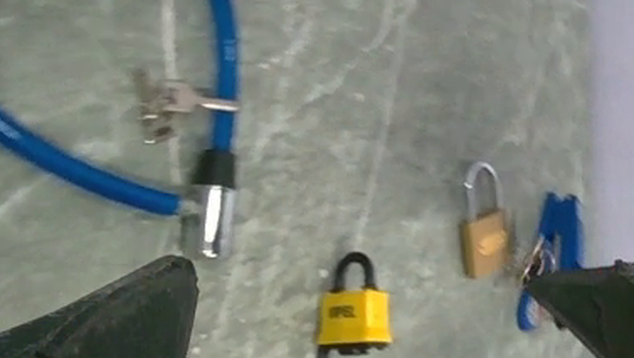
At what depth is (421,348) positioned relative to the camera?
586 millimetres

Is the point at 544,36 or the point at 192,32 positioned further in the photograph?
the point at 544,36

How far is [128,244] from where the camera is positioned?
0.397 m

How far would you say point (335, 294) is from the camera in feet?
1.608

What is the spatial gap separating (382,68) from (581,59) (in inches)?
15.43

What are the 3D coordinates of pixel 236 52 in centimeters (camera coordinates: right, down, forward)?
(-4.5, -7.4, 43.6)

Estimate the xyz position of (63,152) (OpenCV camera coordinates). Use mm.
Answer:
(-116, -12, 358)

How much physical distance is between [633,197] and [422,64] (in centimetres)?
43.1

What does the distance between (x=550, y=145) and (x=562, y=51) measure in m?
0.115

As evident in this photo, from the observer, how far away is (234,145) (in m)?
0.450

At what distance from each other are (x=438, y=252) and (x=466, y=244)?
38 mm

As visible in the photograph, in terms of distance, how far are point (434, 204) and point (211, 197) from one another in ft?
0.815

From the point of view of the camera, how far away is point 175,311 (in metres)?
0.144

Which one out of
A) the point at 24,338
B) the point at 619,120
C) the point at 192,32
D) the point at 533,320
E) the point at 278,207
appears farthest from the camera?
the point at 619,120

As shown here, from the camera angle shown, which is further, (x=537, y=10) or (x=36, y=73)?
(x=537, y=10)

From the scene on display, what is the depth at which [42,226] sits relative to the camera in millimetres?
364

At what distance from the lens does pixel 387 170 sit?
0.558 m

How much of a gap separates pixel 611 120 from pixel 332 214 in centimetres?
53.4

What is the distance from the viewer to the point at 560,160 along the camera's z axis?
79.0 cm

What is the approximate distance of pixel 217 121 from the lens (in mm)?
428

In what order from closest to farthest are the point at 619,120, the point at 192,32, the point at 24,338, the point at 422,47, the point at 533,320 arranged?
the point at 24,338 < the point at 192,32 < the point at 422,47 < the point at 533,320 < the point at 619,120

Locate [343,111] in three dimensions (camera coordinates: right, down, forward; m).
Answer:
(0.021, -0.048, 0.522)

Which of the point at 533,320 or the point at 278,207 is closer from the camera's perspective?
the point at 278,207
